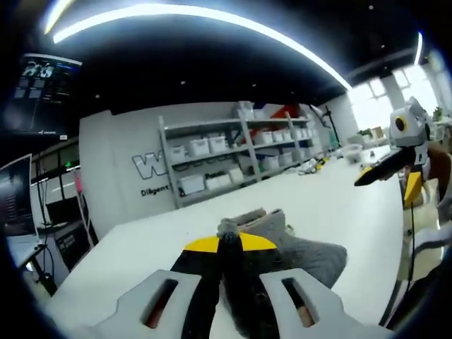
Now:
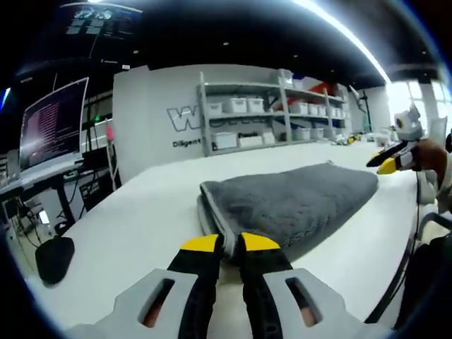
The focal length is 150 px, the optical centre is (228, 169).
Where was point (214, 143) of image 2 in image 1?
[181, 189]
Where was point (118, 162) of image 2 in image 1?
[90, 214]
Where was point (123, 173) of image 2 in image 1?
[97, 225]
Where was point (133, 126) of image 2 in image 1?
[100, 176]
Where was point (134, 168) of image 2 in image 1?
[106, 220]
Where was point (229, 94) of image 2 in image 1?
[190, 135]
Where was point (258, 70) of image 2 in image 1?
[218, 105]
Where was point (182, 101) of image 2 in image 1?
[146, 146]
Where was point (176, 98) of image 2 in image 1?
[139, 144]
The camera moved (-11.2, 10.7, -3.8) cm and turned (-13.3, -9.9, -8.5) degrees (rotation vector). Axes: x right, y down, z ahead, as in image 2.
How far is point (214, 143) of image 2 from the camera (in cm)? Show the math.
Same point in image 1: (181, 189)
Lens distortion: small
With the camera's turn undone = (181, 189) rotated by (13.3, 9.9, 8.5) degrees = (208, 149)
Parallax in x = 208 - 214 = -6 px, too small to triangulate
Depth ~ 255.2 cm
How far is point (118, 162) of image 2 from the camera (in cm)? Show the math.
Same point in image 1: (90, 214)
Lens distortion: too large to triangulate
Depth ~ 208.5 cm
